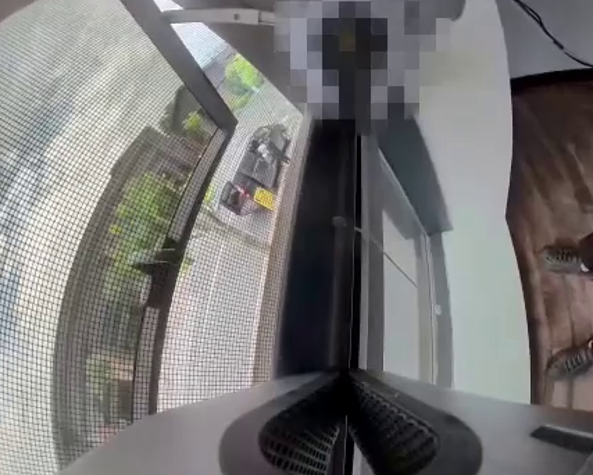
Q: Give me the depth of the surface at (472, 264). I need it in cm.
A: 68.5 cm.
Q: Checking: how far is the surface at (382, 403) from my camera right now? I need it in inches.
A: 2.4 in.
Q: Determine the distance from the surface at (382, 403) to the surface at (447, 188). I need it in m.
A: 0.762 m.
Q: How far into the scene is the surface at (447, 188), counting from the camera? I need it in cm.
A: 60.1 cm.
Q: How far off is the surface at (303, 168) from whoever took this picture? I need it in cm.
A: 14.5 cm.
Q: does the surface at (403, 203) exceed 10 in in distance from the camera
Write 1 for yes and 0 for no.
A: 1
